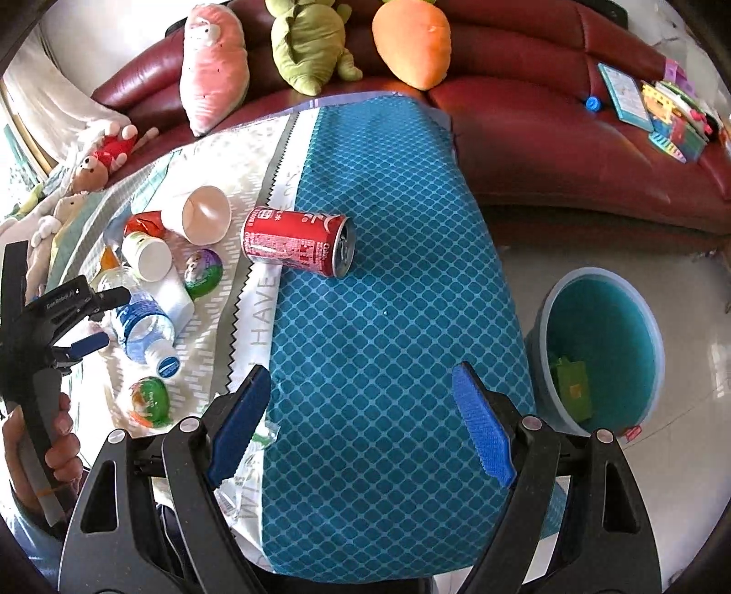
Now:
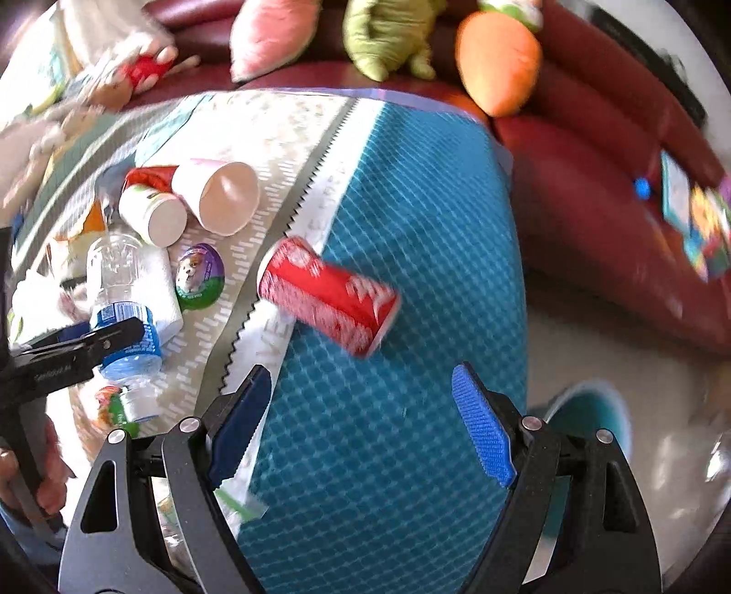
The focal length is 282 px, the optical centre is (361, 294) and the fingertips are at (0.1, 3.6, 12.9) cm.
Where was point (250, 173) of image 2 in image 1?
[217, 190]
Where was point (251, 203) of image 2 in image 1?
[227, 211]
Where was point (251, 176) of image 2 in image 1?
[219, 192]
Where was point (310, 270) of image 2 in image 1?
[274, 218]
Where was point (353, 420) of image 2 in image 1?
[342, 333]
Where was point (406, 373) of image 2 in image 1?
[379, 283]
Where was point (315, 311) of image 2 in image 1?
[285, 246]
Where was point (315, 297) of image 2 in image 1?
[282, 235]
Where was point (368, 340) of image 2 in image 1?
[328, 250]
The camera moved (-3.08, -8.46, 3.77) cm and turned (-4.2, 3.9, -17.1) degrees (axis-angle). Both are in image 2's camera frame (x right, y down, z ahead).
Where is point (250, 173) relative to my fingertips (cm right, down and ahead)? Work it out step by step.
Same point in image 1: (217, 190)
Lens distortion: too large to triangulate
Depth by eye: about 23.0 cm
Right of the camera: about -10.3 cm
Down from the camera: about -11.3 cm
Offset = (right, down, depth) - fingertips = (-10.3, -11.3, 23.0) - (0.1, 3.6, 12.9) = (-10.4, -14.9, 10.1) cm
If I closed now, would that point be between the fingertips? no
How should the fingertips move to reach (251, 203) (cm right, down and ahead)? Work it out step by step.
Same point in image 1: (227, 211)
Lens distortion: too large to triangulate
Depth by eye: about 25.2 cm
Right of the camera: about -10.8 cm
Down from the camera: about -9.0 cm
Offset = (right, down, depth) - fingertips = (-10.8, -9.0, 25.2) - (0.1, 3.6, 12.9) = (-10.9, -12.6, 12.3) cm
If I closed now, would that point be between the fingertips? no
